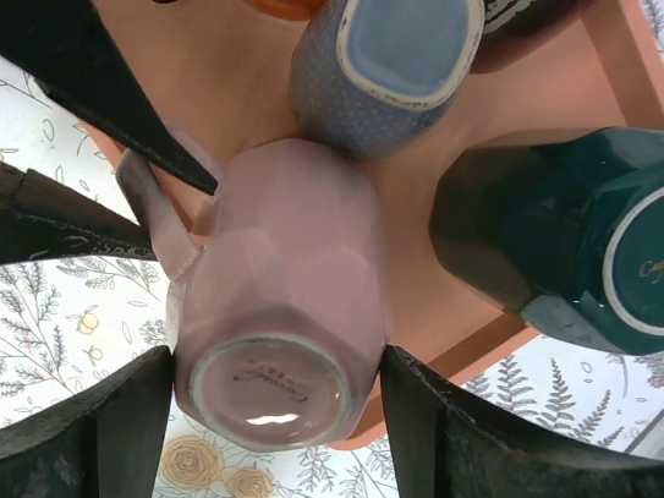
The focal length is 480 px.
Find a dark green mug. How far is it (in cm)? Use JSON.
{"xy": [550, 229], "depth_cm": 15.3}
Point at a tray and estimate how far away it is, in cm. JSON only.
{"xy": [208, 61], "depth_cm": 22.8}
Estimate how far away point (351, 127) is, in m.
0.175
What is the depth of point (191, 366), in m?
0.132
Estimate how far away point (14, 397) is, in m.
0.287
